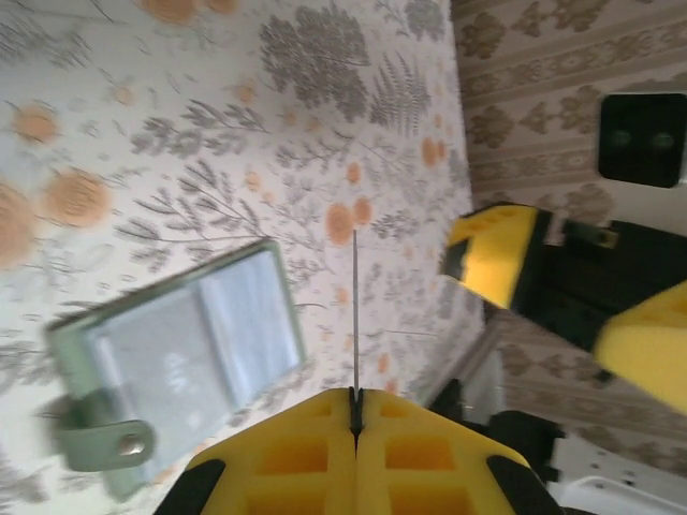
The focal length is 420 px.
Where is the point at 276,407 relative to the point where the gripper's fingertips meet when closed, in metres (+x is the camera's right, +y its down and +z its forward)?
(-0.057, 0.082, 0.230)

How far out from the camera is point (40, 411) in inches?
7.84

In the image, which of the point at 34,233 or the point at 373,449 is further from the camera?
the point at 34,233

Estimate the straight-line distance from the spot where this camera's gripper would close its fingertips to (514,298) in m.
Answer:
0.165

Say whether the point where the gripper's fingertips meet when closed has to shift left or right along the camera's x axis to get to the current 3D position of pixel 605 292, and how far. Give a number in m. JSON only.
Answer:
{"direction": "right", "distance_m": 0.125}

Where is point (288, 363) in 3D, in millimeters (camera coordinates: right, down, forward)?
(-46, 81, 324)

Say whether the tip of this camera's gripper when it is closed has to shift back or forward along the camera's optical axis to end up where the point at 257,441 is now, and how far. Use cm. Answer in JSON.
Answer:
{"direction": "back", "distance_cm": 2.5}

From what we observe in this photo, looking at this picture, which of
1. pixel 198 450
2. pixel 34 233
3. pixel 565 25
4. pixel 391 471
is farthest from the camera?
pixel 565 25

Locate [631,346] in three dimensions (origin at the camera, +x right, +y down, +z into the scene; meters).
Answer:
(0.087, 0.027, 0.127)

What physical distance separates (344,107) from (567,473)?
0.418 meters

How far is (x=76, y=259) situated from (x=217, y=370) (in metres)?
0.108

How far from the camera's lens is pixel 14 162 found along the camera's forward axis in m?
0.191

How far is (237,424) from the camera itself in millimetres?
295

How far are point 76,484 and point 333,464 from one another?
0.219 metres

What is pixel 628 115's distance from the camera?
18.9cm

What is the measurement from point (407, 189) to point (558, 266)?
0.935 feet

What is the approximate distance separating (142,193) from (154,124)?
42 mm

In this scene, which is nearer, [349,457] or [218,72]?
[349,457]

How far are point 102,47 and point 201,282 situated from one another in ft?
0.462

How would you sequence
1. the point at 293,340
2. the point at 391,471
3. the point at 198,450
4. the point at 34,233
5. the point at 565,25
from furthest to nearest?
the point at 565,25, the point at 293,340, the point at 198,450, the point at 34,233, the point at 391,471

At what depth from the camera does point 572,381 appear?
2.322 feet

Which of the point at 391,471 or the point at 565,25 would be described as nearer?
the point at 391,471

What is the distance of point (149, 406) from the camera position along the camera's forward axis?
234 millimetres

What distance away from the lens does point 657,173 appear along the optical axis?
18.8 cm

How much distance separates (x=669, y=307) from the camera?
0.132 metres

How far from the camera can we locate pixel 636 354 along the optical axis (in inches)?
5.00

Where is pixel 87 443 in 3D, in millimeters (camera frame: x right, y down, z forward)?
(-123, 88, 196)
